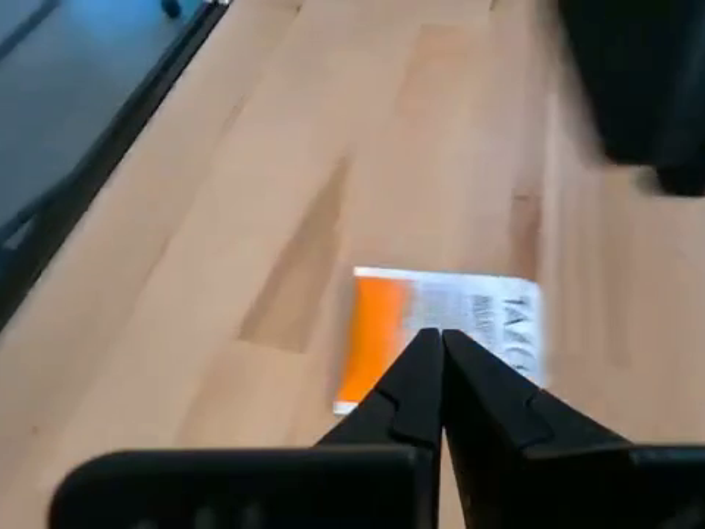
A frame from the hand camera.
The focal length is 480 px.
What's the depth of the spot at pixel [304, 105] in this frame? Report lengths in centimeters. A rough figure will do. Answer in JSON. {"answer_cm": 29}
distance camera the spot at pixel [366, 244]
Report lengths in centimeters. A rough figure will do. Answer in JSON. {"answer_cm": 24}
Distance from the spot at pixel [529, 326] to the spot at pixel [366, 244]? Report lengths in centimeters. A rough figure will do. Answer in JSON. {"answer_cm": 9}
